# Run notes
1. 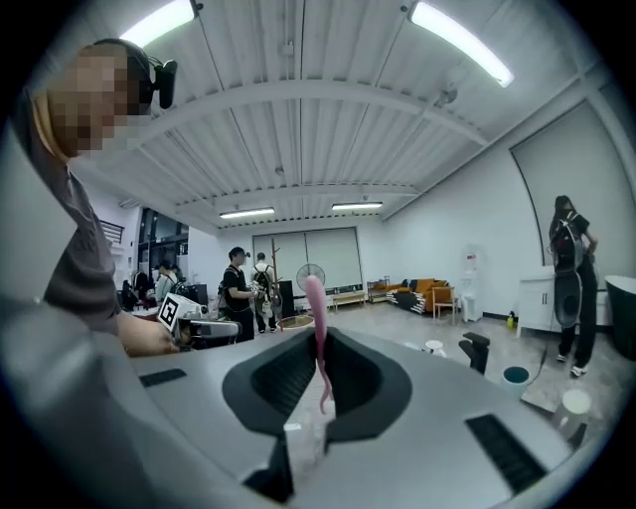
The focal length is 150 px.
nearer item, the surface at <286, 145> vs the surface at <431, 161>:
The surface at <286, 145>
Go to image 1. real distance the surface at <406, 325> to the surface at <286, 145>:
349 centimeters
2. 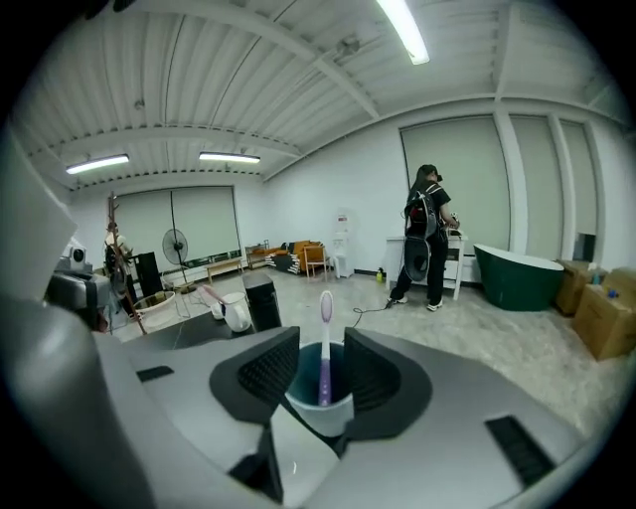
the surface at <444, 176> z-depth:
171 centimeters
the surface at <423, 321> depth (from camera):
127 centimeters
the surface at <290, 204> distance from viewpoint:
387 centimeters
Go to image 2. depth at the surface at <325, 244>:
340 centimeters
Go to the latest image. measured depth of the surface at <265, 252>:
411 centimeters
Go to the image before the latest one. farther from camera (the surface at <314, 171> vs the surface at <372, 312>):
The surface at <372, 312>
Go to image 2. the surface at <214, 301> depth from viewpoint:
220 centimeters
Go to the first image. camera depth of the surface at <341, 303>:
412 centimeters
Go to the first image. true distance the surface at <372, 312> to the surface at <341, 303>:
93 centimeters
